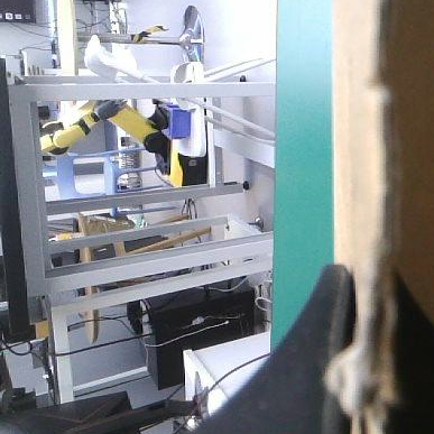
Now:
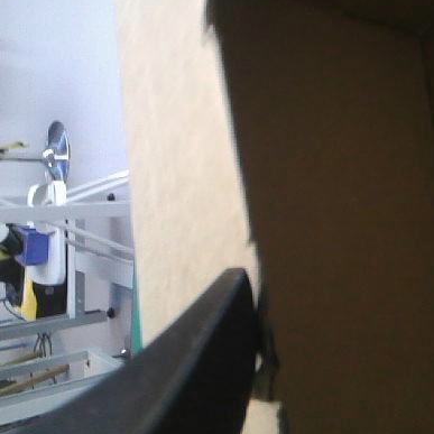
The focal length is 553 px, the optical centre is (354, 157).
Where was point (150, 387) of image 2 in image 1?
on the gripper
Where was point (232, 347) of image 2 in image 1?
on the gripper
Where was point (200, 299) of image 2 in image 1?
on the gripper
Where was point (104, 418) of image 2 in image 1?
on the gripper
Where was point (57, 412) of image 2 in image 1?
on the gripper
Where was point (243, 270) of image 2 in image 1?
on the gripper
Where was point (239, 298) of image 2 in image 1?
on the gripper
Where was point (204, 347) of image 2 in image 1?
on the gripper
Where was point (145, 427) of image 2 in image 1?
on the gripper
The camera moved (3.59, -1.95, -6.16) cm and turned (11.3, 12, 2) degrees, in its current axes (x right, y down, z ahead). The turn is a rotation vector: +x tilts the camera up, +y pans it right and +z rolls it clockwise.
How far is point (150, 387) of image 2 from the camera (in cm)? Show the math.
Match in image 1: it moves with the camera, so can't triangulate
Depth by eye: about 7.4 cm
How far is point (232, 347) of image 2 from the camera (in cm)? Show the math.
Match in image 1: it moves with the camera, so can't triangulate
Depth by eye: about 9.8 cm
